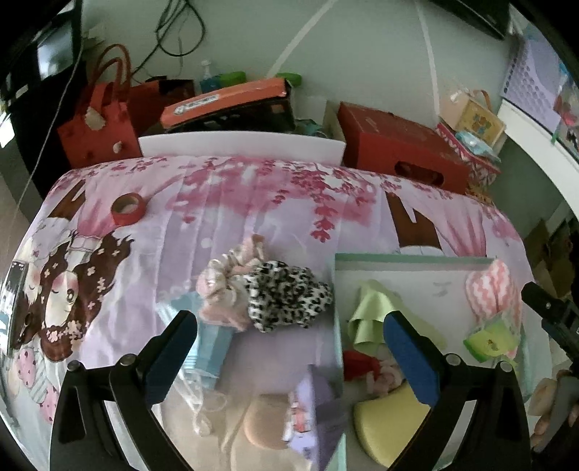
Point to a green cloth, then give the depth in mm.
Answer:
[373, 312], 173 mm

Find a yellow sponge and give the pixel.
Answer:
[387, 424]

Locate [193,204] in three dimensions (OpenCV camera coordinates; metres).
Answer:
(-0.126, -0.059, 0.272)

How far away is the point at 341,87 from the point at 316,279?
1.878 ft

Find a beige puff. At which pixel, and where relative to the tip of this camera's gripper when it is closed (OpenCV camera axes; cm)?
(264, 420), offset (-1.8, 9.9, 0.5)

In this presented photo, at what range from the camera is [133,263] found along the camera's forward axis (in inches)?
8.26

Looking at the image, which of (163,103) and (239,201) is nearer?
(239,201)

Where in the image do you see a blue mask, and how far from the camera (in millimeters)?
(210,348), 150 millimeters

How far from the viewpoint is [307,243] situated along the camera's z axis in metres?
0.25

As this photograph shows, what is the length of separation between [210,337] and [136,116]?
0.44 metres

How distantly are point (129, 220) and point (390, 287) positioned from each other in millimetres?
336

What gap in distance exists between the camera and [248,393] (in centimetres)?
15.4

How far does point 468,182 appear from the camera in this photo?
480 millimetres

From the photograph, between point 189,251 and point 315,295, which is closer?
point 315,295

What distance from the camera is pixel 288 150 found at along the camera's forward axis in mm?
361

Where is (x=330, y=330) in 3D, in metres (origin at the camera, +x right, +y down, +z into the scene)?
(0.039, 0.075, 0.195)

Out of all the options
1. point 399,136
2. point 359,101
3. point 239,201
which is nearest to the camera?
point 239,201

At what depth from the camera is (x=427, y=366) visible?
0.06 metres

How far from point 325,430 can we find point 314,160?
384mm

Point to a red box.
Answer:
[402,152]

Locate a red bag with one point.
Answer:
(98, 123)

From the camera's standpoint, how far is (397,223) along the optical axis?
292 millimetres

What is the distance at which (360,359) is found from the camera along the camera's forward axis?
6.25 inches
